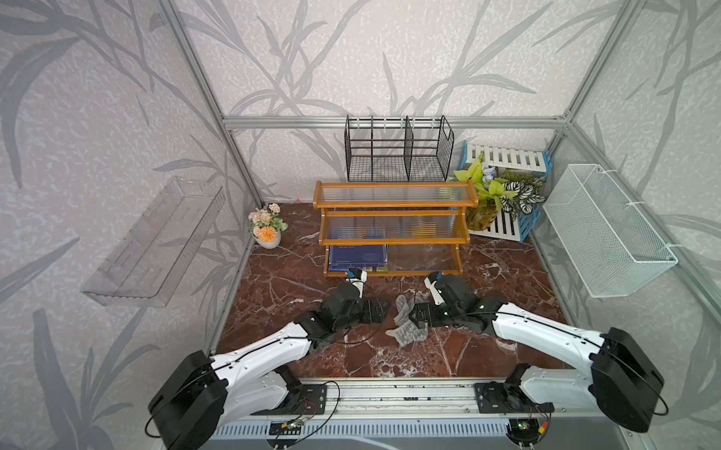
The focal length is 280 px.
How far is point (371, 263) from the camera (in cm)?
98.1
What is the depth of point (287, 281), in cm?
98.6
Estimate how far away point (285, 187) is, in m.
1.21
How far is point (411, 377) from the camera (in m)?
0.79
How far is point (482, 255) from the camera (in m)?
1.06
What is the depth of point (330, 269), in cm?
98.6
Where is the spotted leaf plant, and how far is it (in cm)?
(528, 195), 89.9 cm
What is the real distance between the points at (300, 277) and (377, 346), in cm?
36.7
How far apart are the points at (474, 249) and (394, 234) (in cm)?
31.8
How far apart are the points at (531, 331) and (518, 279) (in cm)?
51.7
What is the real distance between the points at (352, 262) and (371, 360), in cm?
32.5
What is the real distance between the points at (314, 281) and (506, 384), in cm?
65.2
